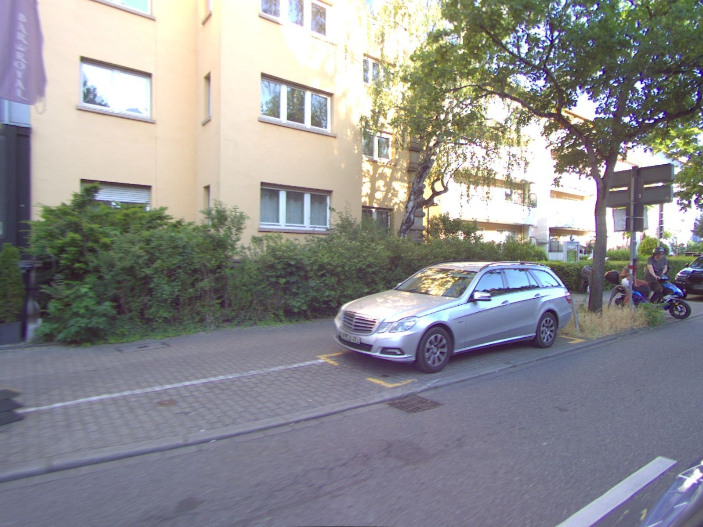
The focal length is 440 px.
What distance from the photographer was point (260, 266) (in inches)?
374

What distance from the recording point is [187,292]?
28.5 feet

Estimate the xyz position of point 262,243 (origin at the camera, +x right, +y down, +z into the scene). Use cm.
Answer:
(-213, -45, 1033)

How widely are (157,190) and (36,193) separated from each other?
9.44 ft

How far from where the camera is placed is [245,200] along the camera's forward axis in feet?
39.3

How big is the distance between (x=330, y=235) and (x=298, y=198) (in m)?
3.01

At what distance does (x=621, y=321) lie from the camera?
32.0ft

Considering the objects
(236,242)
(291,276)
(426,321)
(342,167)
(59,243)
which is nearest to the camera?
(426,321)

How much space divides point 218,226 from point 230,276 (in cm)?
108

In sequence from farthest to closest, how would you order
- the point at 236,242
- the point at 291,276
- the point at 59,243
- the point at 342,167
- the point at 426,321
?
the point at 342,167 → the point at 236,242 → the point at 291,276 → the point at 59,243 → the point at 426,321

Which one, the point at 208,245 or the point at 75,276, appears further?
the point at 208,245

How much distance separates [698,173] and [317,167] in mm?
17822

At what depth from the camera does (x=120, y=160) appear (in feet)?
38.6

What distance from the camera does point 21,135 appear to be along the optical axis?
10331 mm

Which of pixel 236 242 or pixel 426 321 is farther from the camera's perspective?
pixel 236 242

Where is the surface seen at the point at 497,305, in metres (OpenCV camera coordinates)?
(2.27, 0.64, 6.86)

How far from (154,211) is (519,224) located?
2466 cm

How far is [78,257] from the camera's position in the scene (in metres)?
7.98

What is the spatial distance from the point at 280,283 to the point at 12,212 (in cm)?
673

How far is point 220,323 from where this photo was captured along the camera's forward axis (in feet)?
29.8

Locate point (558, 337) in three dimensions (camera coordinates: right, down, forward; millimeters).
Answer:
(3987, 1373, 8538)

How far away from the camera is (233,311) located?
30.6ft
